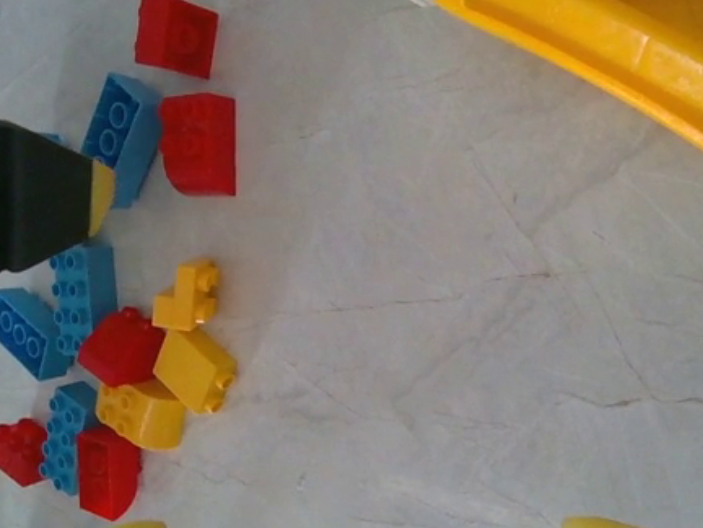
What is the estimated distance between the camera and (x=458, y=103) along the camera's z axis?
0.257 m

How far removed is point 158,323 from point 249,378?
0.054 m

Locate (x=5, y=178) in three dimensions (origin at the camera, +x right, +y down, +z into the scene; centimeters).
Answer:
(-13.8, -3.4, 25.7)

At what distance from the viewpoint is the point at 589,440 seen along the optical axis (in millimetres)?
234

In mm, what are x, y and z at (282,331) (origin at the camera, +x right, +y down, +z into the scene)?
(-34, 33, 312)

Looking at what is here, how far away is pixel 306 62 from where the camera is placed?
29.5cm

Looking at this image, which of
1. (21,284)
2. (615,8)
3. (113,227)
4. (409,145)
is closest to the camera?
(615,8)

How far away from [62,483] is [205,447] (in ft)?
0.359

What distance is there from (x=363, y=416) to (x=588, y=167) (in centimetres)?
14.3

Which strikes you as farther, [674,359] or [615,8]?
[674,359]

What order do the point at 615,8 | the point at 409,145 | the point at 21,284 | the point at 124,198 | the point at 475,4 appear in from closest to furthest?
the point at 615,8, the point at 475,4, the point at 409,145, the point at 124,198, the point at 21,284

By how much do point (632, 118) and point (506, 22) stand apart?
5.6cm

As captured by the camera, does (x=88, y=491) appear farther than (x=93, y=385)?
No

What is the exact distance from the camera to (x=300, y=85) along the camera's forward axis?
29.8cm

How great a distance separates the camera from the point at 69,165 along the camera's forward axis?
0.272 meters

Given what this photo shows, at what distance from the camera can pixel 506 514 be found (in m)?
0.253

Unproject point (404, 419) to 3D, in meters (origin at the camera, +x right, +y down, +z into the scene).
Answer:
(0.023, 0.068, 0.277)

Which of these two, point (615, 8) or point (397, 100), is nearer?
point (615, 8)

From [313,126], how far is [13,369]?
0.991ft

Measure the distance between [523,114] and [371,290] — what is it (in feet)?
0.314

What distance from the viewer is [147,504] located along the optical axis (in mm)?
376

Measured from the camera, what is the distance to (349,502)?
295 mm

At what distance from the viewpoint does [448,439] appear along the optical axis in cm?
26.6
